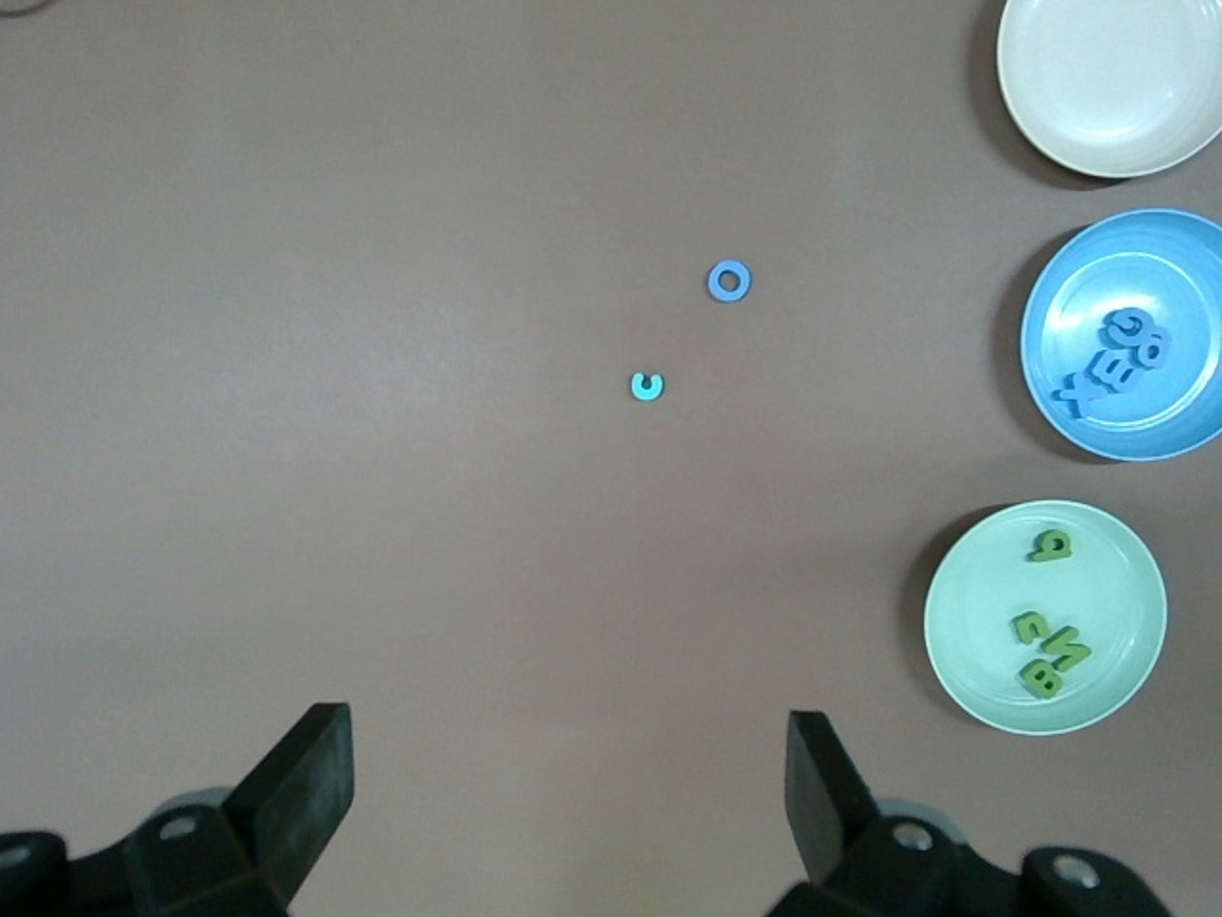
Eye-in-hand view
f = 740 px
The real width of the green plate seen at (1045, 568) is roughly 19.3 centimetres.
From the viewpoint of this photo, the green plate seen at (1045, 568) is 61.8 centimetres away.
